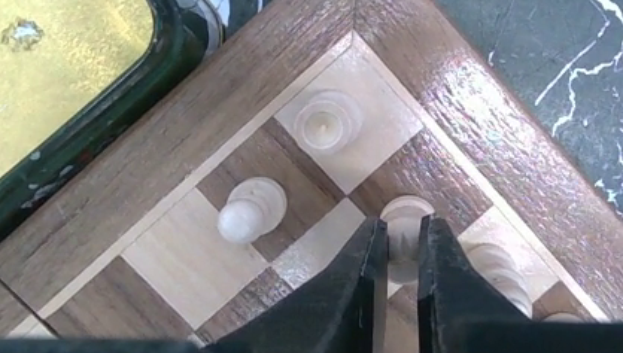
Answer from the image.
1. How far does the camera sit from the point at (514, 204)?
18.2 cm
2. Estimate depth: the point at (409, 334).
19.1 cm
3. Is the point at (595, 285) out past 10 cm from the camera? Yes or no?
yes
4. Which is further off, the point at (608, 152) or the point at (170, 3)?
the point at (608, 152)
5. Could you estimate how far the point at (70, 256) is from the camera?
19.8 cm
